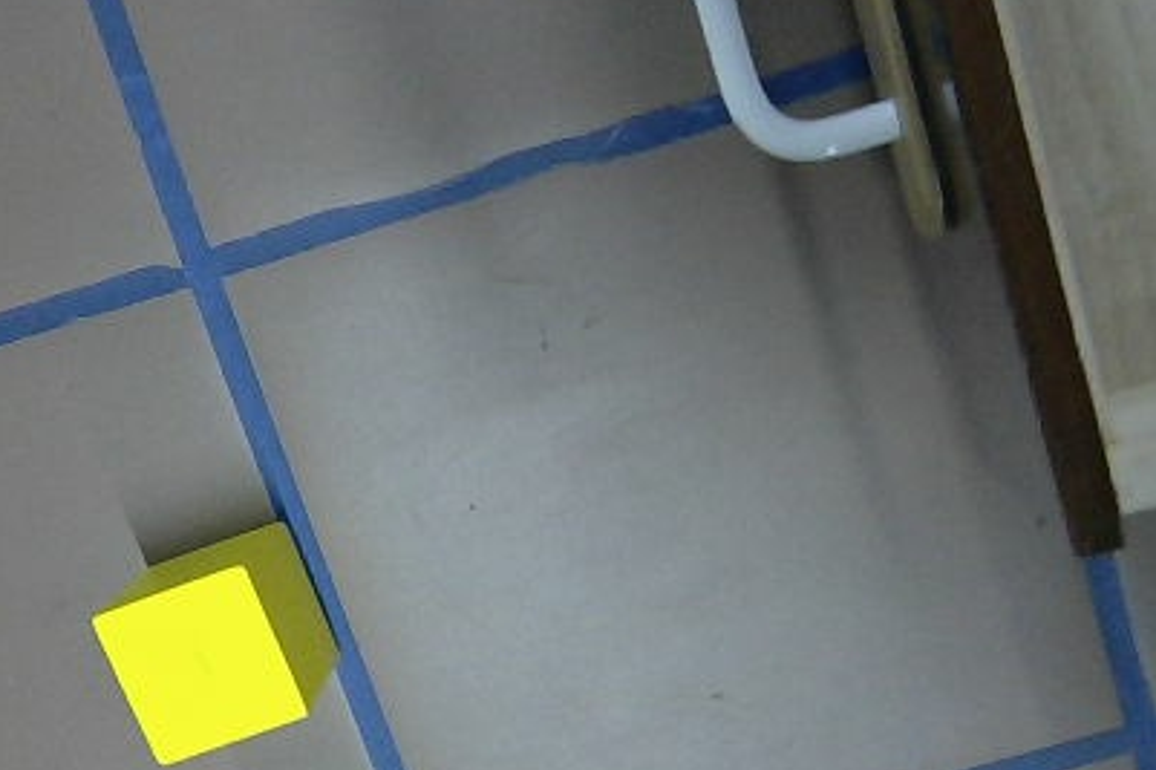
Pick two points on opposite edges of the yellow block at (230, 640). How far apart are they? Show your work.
Physical size ≈ 6.4 cm
Endpoints: (119, 686), (319, 605)
Size in pixels = √((319 - 119)² + (686 - 605)²) = 216 px
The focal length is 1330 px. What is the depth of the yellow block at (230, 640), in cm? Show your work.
Depth = focal length × physical size / size in pixels = 1330 × 6.4 / 216 = 39.4 cm
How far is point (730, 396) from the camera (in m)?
0.415
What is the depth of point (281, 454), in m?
0.420
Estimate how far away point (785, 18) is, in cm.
38.8
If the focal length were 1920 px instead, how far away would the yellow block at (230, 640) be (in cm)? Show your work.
Depth = focal length × physical size / size in pixels = 1920 × 6.4 / 216 = 56.9 cm
